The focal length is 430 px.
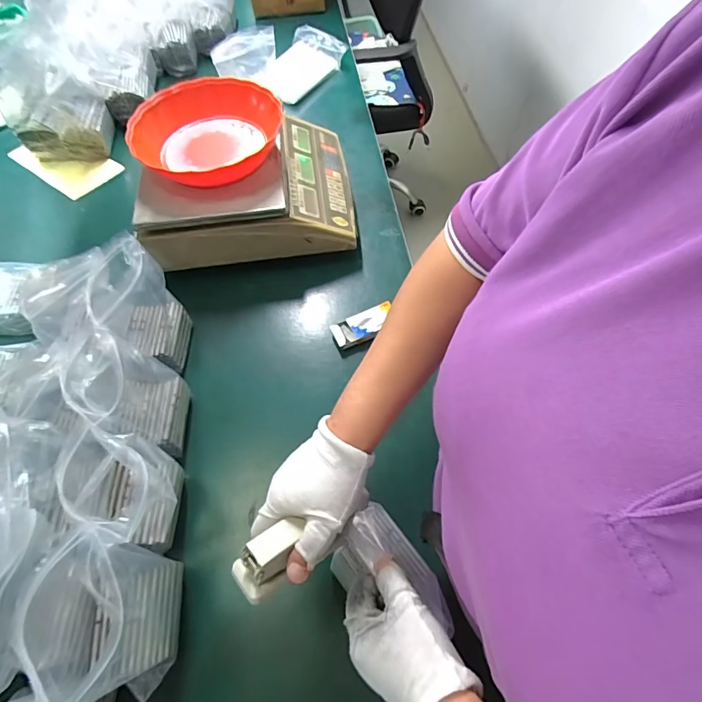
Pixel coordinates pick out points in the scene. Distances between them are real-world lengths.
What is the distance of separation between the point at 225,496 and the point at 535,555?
15.46 inches

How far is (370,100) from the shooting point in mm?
1270

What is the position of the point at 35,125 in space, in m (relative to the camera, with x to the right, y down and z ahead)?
(-0.552, -0.394, 0.752)

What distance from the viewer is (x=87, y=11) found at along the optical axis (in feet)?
2.744

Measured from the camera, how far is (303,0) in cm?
110.0

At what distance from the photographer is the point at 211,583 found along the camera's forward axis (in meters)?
0.449

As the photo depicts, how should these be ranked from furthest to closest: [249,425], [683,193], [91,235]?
[91,235] > [249,425] > [683,193]

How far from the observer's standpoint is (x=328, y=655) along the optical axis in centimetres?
42.5

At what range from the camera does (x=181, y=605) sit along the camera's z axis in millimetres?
425

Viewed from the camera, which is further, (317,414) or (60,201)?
(60,201)

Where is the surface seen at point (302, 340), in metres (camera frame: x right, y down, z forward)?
(-0.067, -0.015, 0.595)

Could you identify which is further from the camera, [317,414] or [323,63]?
[323,63]

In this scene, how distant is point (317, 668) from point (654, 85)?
0.515 m

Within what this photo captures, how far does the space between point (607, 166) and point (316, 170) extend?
555mm

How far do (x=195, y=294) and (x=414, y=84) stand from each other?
98.7 centimetres

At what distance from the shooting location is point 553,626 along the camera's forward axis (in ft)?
0.611

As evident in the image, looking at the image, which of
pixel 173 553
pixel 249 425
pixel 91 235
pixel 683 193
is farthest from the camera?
pixel 91 235

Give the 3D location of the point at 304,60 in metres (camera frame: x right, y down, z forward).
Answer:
(-0.103, -0.638, 0.945)

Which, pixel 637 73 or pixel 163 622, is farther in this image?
pixel 163 622

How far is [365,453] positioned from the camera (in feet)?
1.114

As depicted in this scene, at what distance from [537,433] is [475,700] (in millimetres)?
187

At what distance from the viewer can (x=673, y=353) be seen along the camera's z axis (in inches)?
6.44

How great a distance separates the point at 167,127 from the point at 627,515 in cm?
72.3
